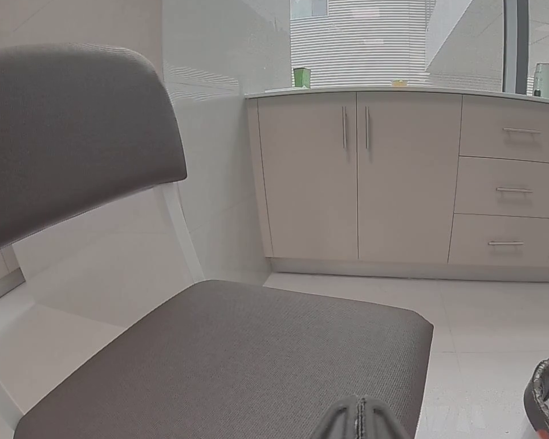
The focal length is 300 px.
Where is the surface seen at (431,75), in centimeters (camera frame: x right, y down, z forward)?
(75.7, -76.2, 128.8)

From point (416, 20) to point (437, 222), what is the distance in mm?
1090

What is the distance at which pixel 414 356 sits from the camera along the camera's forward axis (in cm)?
25.3

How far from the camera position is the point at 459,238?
3.255ft

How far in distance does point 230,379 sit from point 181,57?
78.4 centimetres

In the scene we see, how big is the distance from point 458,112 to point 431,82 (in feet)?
1.884

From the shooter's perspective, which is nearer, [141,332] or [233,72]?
[141,332]

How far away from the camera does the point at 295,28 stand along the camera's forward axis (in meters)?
1.494

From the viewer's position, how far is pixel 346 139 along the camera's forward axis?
3.405 ft

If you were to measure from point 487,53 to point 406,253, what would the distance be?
3.643ft

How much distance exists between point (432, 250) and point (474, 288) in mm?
265

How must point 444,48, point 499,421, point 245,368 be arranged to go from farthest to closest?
1. point 444,48
2. point 499,421
3. point 245,368

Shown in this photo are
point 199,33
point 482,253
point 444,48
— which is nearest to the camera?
point 199,33

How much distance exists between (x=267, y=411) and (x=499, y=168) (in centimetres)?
108.9

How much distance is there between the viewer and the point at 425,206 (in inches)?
39.69

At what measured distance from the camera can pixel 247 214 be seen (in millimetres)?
1167

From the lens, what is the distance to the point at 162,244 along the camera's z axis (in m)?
0.865

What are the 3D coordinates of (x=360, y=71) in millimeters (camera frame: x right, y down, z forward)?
(417, -797, 1446)

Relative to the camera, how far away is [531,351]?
63.6 cm

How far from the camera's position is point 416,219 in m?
1.035

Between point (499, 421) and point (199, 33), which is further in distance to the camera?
point (199, 33)

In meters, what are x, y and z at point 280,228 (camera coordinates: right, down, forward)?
(0.023, 0.039, 1.257)
